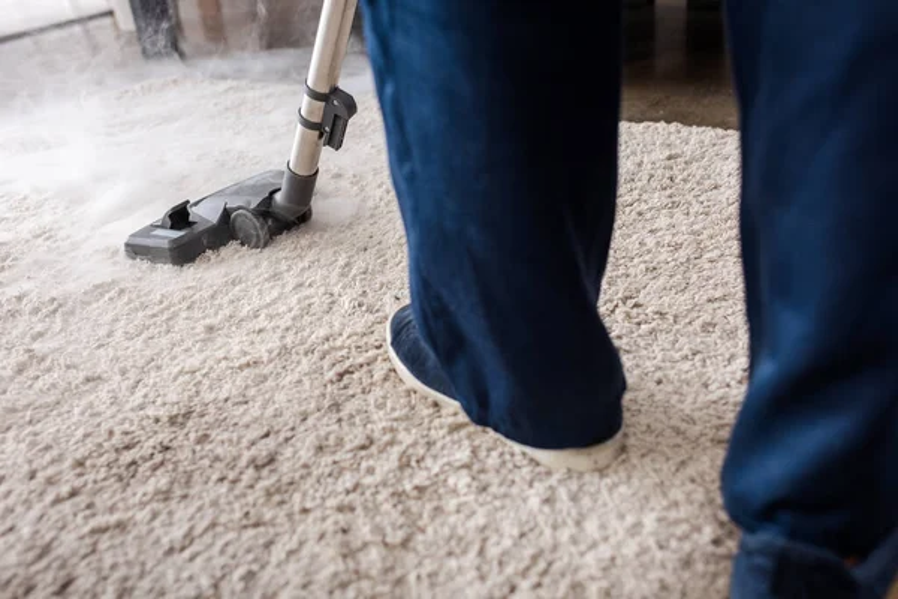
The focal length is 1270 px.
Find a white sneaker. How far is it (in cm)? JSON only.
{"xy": [440, 396], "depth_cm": 125.9}
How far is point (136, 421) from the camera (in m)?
1.266
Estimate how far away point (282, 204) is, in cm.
163.1
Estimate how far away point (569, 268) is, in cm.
102.8
